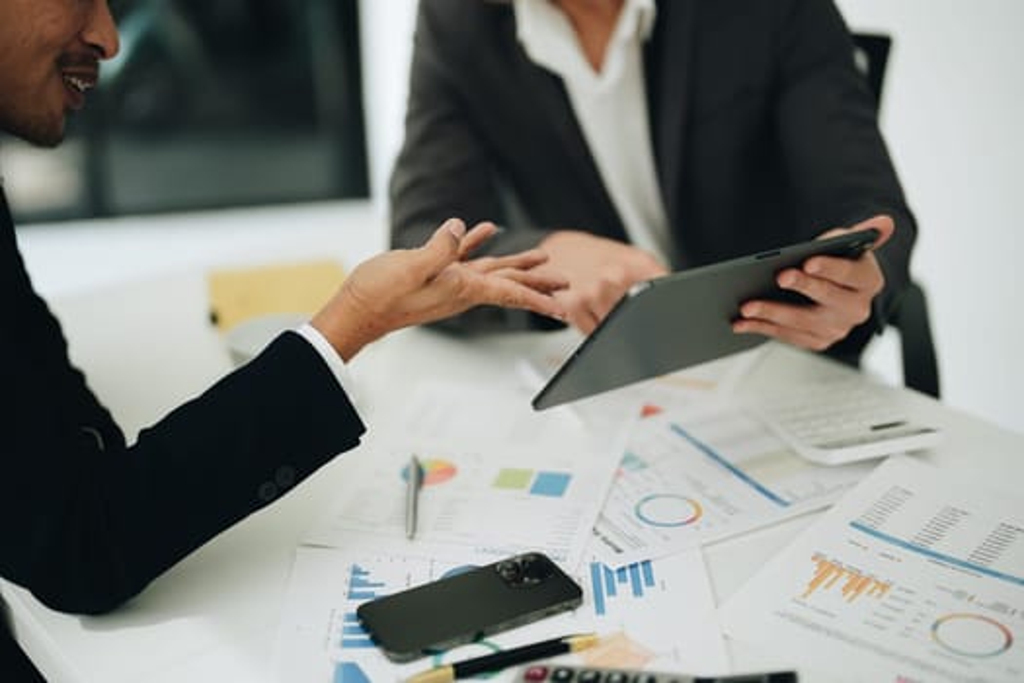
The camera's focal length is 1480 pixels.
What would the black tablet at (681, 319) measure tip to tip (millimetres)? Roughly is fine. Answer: That's around 273 mm.
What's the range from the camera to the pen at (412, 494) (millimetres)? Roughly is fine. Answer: Approximately 1070 mm.
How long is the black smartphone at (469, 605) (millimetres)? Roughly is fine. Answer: 135 mm, roughly.
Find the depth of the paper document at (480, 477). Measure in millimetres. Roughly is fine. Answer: Roughly 1110 mm.
